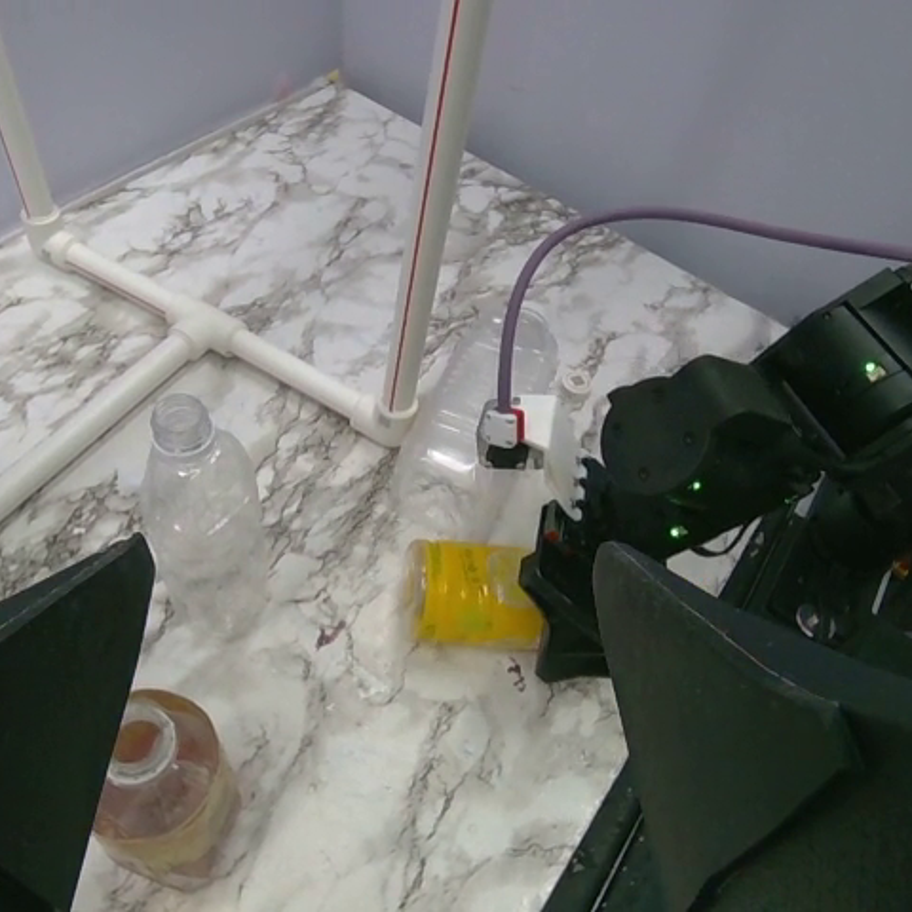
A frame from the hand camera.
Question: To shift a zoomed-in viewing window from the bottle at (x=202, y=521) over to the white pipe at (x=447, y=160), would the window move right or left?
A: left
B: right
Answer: B

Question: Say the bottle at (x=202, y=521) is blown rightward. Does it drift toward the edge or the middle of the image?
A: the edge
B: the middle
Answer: B

